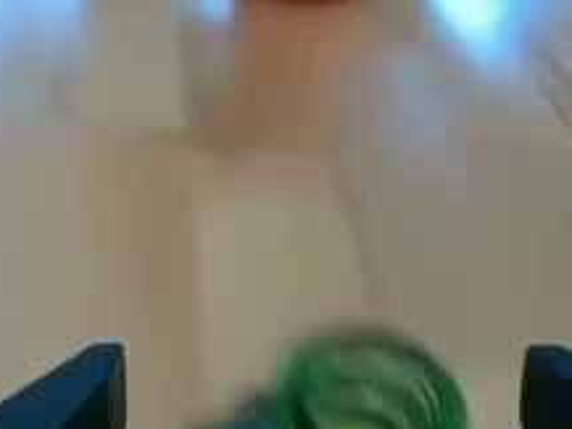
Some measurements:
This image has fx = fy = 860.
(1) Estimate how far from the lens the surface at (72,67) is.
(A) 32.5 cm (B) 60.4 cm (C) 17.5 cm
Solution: (A)
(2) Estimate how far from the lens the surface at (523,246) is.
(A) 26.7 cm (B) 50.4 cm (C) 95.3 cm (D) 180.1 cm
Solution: (A)
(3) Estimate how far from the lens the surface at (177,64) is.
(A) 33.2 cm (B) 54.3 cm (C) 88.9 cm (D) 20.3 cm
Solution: (A)
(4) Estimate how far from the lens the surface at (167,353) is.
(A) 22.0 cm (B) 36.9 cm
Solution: (A)
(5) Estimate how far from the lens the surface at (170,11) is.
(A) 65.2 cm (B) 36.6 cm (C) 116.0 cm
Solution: (B)
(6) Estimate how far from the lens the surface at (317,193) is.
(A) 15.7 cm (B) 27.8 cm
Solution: (B)
